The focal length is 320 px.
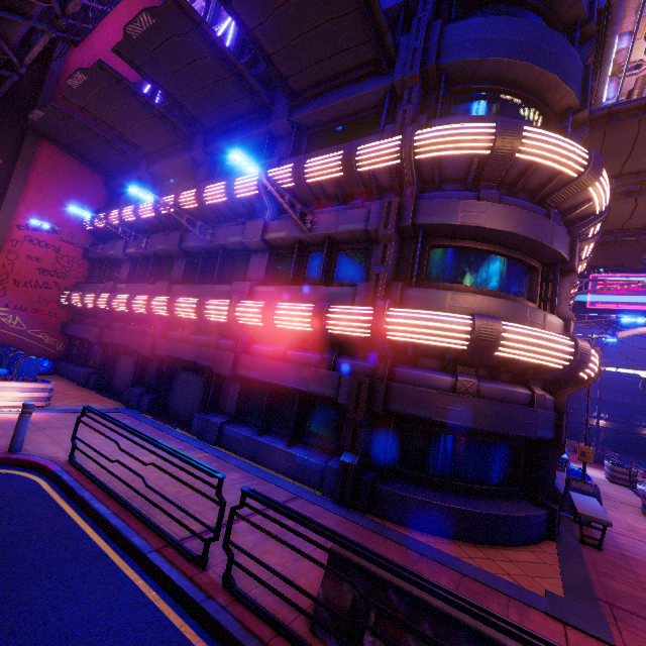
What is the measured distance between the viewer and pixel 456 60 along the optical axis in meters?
8.73

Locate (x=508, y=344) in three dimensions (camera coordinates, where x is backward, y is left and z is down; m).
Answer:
(-6.78, -3.89, 0.46)

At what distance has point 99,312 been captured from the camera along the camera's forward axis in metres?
16.2

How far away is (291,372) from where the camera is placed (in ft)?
30.7

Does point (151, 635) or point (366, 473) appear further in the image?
point (366, 473)

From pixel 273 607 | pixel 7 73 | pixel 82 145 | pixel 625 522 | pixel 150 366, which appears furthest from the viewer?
pixel 82 145

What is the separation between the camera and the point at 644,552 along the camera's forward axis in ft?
26.4

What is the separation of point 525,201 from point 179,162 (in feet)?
50.4

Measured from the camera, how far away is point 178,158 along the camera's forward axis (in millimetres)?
15930

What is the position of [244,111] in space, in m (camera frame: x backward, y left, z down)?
(-12.98, 3.14, -8.50)

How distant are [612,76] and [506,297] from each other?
649 inches

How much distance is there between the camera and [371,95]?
402 inches

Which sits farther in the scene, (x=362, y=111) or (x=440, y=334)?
(x=362, y=111)

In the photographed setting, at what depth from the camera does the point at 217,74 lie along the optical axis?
11.6 meters

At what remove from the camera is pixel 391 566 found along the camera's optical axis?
125 inches

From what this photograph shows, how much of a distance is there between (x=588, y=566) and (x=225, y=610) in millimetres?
7476

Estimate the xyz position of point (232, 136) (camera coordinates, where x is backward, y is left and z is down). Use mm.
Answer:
(-13727, 3839, -7914)

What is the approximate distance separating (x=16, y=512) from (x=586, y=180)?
13.5 m

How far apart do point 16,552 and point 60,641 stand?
6.14ft

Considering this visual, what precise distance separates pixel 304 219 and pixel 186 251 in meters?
6.68

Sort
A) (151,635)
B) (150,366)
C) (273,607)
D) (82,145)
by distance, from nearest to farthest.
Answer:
(151,635) < (273,607) < (150,366) < (82,145)

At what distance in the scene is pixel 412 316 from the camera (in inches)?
285
